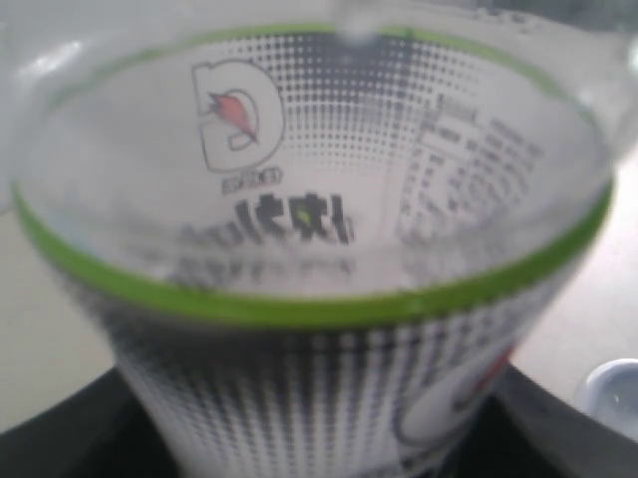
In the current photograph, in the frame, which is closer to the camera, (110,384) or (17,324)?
(110,384)

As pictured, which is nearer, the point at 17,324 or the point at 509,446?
the point at 509,446

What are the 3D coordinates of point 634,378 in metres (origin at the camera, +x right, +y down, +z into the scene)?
(0.120, 0.061, 0.188)

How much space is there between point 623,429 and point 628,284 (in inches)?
3.52

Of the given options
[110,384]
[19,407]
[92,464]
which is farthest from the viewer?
[19,407]

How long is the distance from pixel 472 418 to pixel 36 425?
0.223 feet

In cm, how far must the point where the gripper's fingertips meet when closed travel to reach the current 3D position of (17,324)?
17.9

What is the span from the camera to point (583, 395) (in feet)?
0.608

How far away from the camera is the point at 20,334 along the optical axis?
0.735 ft

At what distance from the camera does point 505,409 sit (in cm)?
7.7

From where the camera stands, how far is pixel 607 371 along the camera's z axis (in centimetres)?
19.4

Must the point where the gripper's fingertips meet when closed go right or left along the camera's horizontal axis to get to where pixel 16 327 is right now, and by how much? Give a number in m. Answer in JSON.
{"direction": "left", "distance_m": 0.140}

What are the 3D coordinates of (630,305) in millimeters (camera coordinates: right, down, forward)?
(144, 41, 229)

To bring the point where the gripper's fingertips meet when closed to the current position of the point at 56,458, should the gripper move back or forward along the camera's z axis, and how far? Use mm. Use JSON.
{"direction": "back", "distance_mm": 59}

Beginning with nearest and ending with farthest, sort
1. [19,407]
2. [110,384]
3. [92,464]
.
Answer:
[92,464], [110,384], [19,407]

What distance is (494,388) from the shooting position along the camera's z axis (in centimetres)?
8.3

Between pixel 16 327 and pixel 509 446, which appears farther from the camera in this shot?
pixel 16 327

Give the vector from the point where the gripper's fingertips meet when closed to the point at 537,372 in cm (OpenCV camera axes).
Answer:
(8.7, 3.1, 7.9)

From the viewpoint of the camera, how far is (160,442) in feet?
0.272

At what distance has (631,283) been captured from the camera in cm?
24.1

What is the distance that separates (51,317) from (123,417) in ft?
0.619

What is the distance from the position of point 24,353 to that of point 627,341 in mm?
259

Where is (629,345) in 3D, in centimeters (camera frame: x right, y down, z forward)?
(13.2, 5.4, 20.9)

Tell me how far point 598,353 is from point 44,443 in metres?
0.210

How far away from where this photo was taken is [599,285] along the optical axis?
24.0 cm

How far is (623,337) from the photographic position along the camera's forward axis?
0.698 feet
